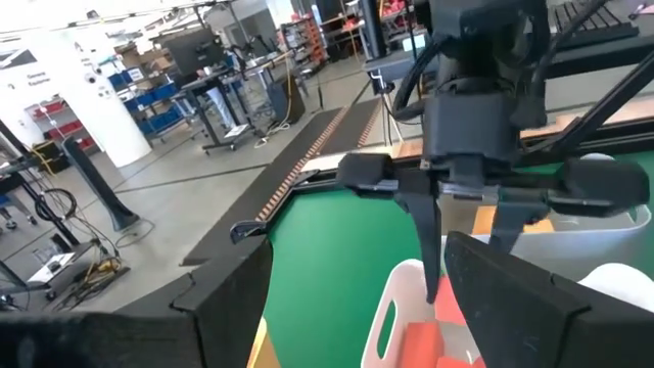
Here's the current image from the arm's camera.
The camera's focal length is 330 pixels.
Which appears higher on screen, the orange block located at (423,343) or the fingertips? The fingertips are higher in the image.
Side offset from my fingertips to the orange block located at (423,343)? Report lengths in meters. Probably 0.081m to the right.
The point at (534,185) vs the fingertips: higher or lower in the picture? In the picture, the point at (534,185) appears higher than the fingertips.
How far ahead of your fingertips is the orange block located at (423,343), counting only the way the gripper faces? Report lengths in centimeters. I'd say 15.7cm.
